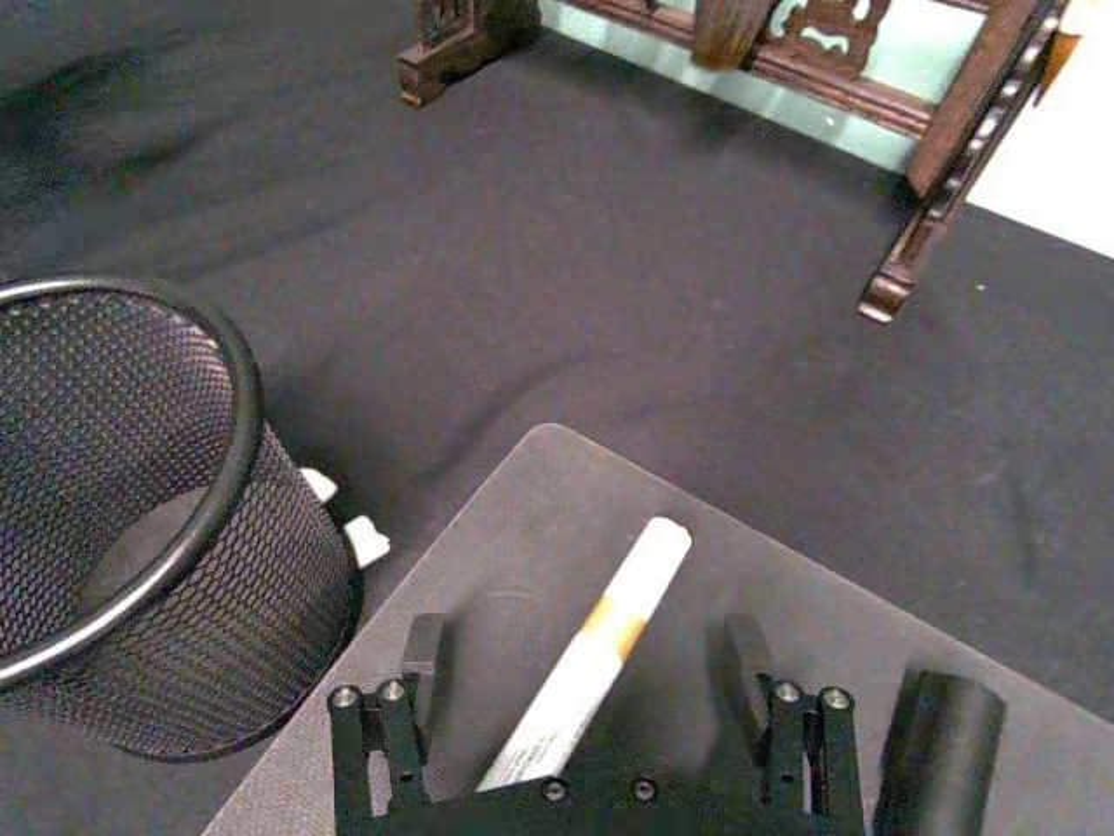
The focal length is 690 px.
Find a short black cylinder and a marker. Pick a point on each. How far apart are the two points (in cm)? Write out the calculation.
Short black cylinder: pixel (935, 751), depth ~ 16.7 cm
Marker: pixel (599, 640), depth ~ 18.3 cm
Difference in the image plane ~ 8.5 cm
Depth difference = 18.3 - 16.7 = 1.6 cm
Total distance = sqrt(difference in the image plane**2 + depth difference**2) = sqrt(8.5**2 + 1.6**2) = 8.6 cm
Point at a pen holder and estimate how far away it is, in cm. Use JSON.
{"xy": [174, 575], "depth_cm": 10.9}
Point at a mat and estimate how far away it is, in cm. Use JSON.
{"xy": [507, 540], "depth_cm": 21.4}
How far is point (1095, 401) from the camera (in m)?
0.251
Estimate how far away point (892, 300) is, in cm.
26.6
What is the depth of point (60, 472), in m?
0.173
